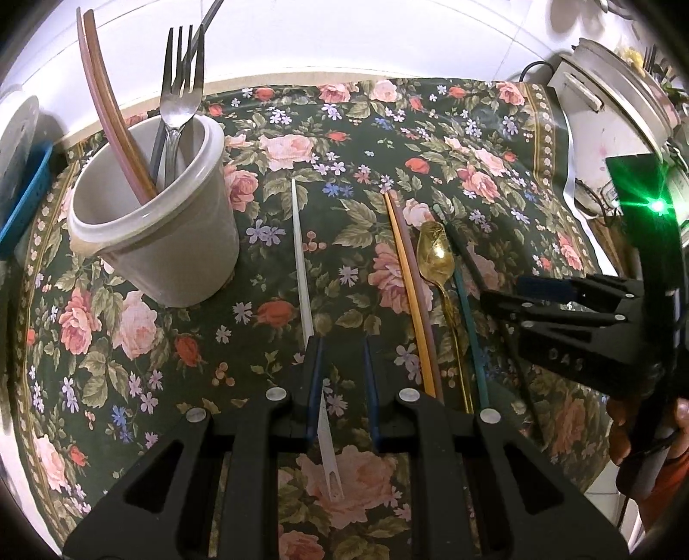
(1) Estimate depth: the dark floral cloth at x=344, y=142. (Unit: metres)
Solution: About 0.248 m.
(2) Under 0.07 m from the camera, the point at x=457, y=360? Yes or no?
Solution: no
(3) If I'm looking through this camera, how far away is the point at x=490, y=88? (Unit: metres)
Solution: 0.261 m or so.
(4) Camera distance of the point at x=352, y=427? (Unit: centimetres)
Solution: Its depth is about 14.0 cm.
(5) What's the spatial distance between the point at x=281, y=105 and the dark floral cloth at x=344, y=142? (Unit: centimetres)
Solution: Just about 10.0 cm.
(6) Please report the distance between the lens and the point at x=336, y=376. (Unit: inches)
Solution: The camera is 6.0 in from the point at x=336, y=376.
